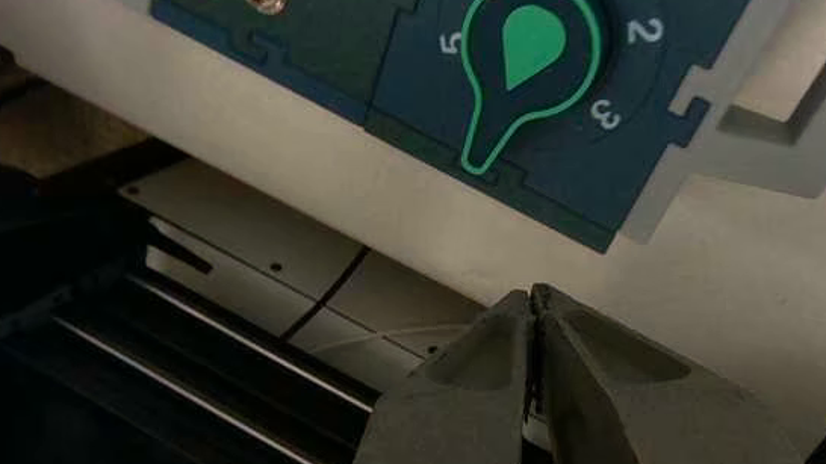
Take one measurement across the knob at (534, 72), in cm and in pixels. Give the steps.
Real size ≈ 4.0 cm
Endpoints: (465, 72), (599, 72)
Size in pixels = 599 - 465 = 134 px
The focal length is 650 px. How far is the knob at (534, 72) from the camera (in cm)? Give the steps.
Distance = focal length * real size / size in pixels = 650 * 4.0 / 134 = 19.4 cm
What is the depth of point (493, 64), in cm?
19.1
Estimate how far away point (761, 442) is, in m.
0.07
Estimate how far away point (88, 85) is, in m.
0.39
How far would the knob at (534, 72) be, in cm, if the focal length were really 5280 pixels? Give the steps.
Distance = focal length * real size / size in pixels = 5280 * 4.0 / 134 = 157.6 cm
